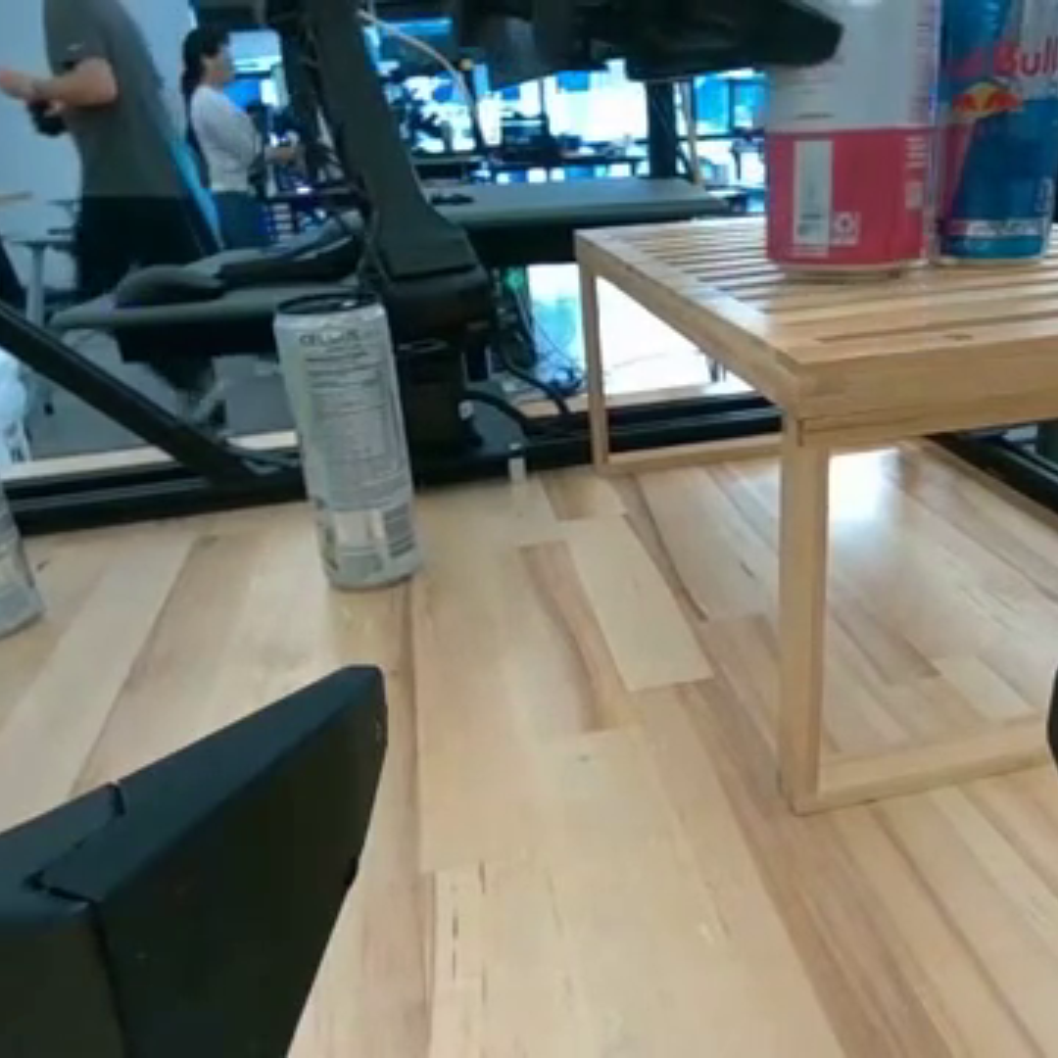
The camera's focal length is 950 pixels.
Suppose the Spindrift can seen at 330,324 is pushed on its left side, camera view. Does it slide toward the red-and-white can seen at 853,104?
Yes
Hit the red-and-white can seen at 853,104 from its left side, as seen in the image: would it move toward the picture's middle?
No
